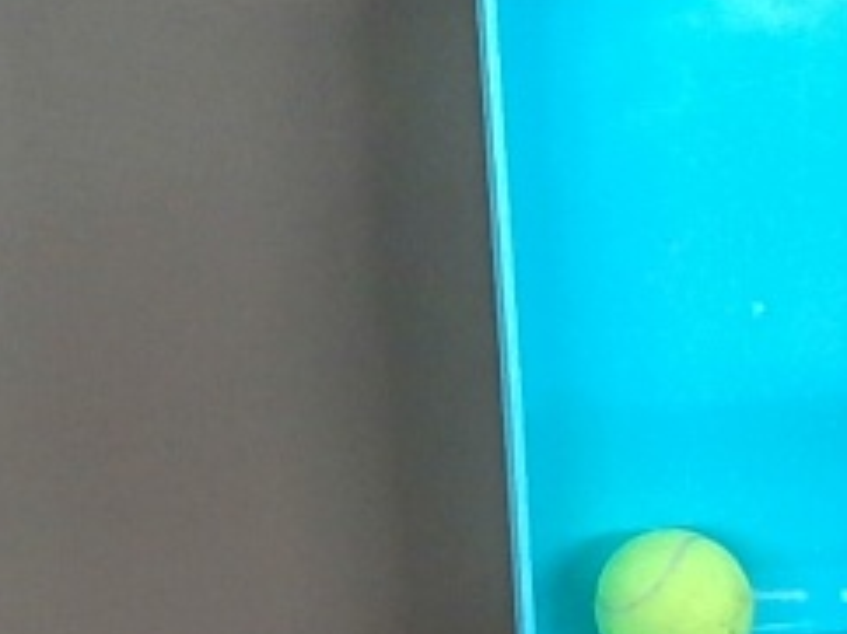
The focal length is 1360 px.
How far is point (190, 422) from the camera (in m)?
0.588
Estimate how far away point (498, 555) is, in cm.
60.4
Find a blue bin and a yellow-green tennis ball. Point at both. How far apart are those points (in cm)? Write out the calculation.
Blue bin: at (834, 131), depth: about 56.6 cm
Yellow-green tennis ball: at (670, 586), depth: about 57.1 cm
Difference across the image: about 20.3 cm
Depth difference = 57.1 - 56.6 = 0.5 cm
Distance = sqrt(difference across the image^2 + depth difference^2) = sqrt(20.3^2 + 0.5^2) = 20.3 cm
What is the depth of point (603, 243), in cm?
57.6
